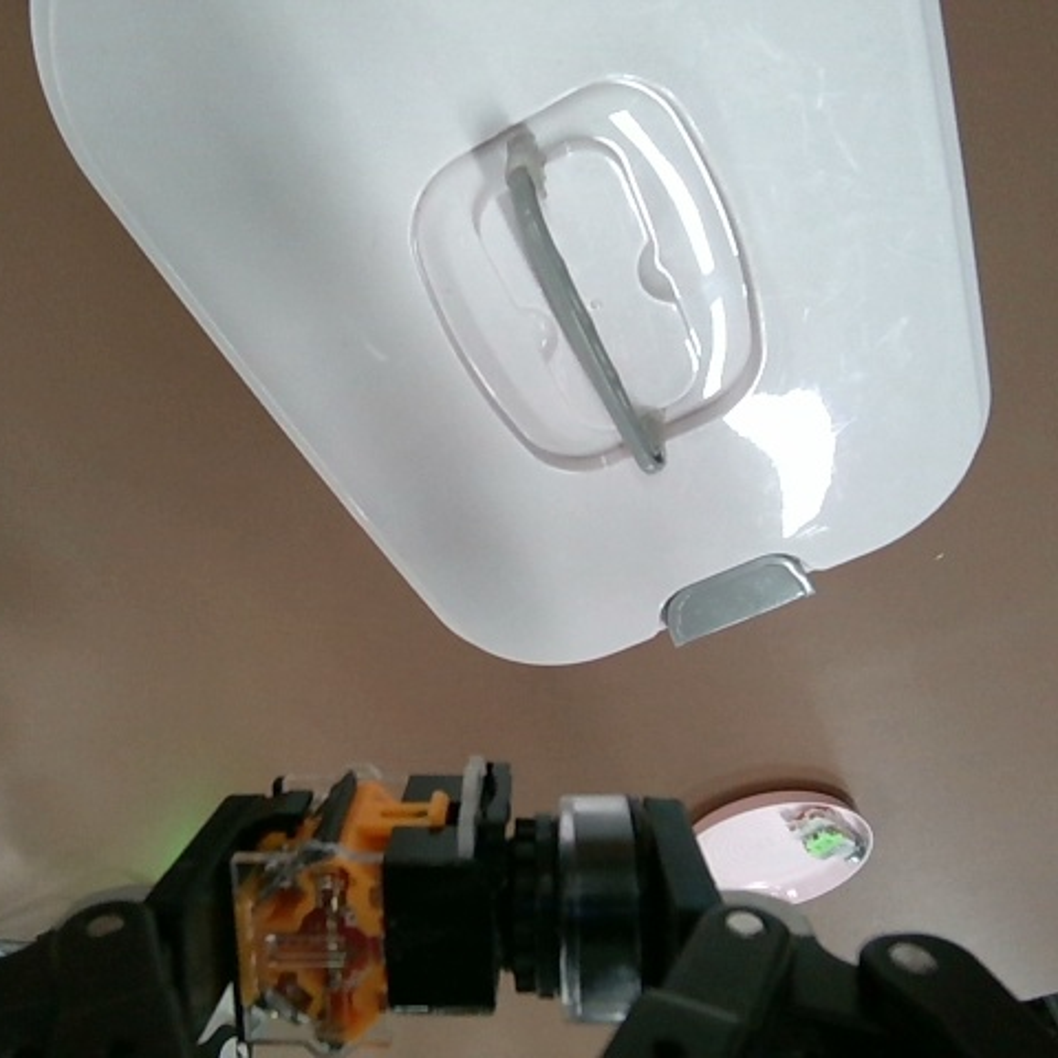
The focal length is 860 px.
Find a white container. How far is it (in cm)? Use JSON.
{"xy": [746, 170], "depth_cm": 26.0}
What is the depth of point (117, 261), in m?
0.41
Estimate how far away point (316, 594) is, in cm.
56.1
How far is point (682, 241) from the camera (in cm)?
27.3
